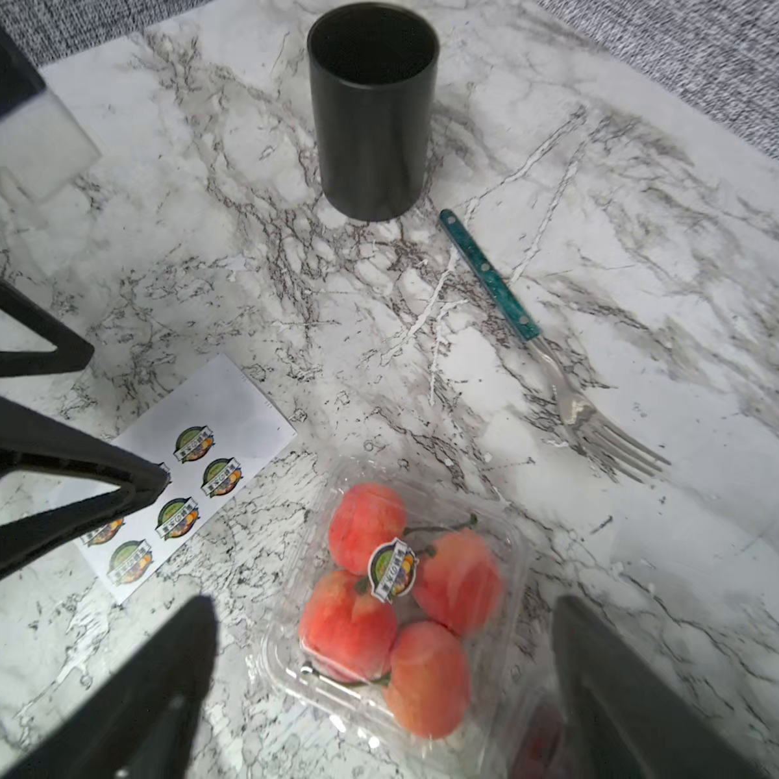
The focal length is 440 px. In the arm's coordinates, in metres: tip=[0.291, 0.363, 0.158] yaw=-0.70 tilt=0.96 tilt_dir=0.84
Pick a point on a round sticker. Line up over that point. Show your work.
Round sticker: pixel (390, 569)
Spot straight below the gripper: (375, 630)
Error right in the image ~ 0.006 m
Error up in the image ~ 0.023 m
Image right, in the arm's axes = (cos(yaw), sin(yaw)) = (cos(-0.70), sin(-0.70)) = (0.765, -0.644)
Image up, in the arm's axes = (-sin(yaw), cos(yaw)) = (0.644, 0.765)
Move = error right * image right + error up * image up = 0.006 * (0.765, -0.644) + 0.023 * (0.644, 0.765) = (0.019, 0.014) m
Goal = tip + move = (0.291, 0.363) + (0.019, 0.014) = (0.310, 0.377) m
Length of the move = sqrt(0.019**2 + 0.014**2) = 0.024 m
Lined up before the move (within 0.02 m)? 0.024 >= 0.02, so no
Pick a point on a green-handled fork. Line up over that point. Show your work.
Green-handled fork: pixel (520, 322)
Spot straight below the gripper: (375, 630)
Error right in the image ~ 0.093 m
Error up in the image ~ 0.170 m
Image right, in the arm's axes = (cos(yaw), sin(yaw)) = (cos(-0.70), sin(-0.70)) = (0.765, -0.644)
Image up, in the arm's axes = (-sin(yaw), cos(yaw)) = (0.644, 0.765)
Move = error right * image right + error up * image up = 0.093 * (0.765, -0.644) + 0.170 * (0.644, 0.765) = (0.181, 0.070) m
Goal = tip + move = (0.291, 0.363) + (0.181, 0.070) = (0.472, 0.433) m
Length of the move = sqrt(0.181**2 + 0.070**2) = 0.194 m
Lined up before the move (within 0.02 m)? 0.194 >= 0.02, so no
